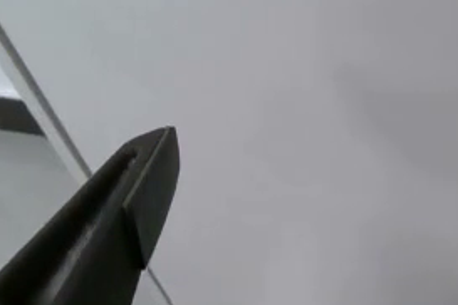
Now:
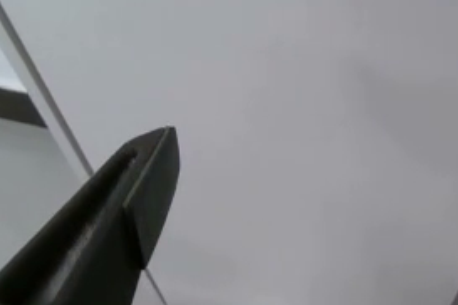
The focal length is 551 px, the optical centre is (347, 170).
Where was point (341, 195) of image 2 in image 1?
[356, 167]
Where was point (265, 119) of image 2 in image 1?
[263, 78]
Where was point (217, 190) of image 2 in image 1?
[215, 172]
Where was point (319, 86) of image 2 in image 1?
[323, 28]
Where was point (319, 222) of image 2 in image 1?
[333, 202]
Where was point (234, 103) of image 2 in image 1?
[225, 60]
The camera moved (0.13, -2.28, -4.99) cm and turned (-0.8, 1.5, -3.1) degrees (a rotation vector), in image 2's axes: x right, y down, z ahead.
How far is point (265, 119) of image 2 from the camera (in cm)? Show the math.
Match in image 1: (263, 78)
Lens distortion: small
Without the rotation = (263, 78) rotated by (0.8, -1.5, 3.1) degrees = (253, 65)
Shift in y = 65 - 119 = -54 px
Pixels from centre = 65 - 170 = -105 px
Depth = (focal length * move down - pixels from centre * move ahead) / shift = (551 * (-2.28) - (-105) * (-4.99)) / (-54) = (-1256.28 - 523.95) / (-54) = -1780.23 / (-54) = 33.0 cm
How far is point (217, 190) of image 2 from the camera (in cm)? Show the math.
Match in image 1: (215, 172)
Lens distortion: small
Without the rotation = (215, 172) rotated by (0.8, -1.5, 3.1) degrees = (200, 157)
Shift in y = 157 - 190 = -33 px
Pixels from centre = 157 - 170 = -13 px
Depth = (focal length * move down - pixels from centre * move ahead) / shift = (551 * (-2.28) - (-13) * (-4.99)) / (-33) = (-1256.28 - 64.87) / (-33) = -1321.15 / (-33) = 40.0 cm
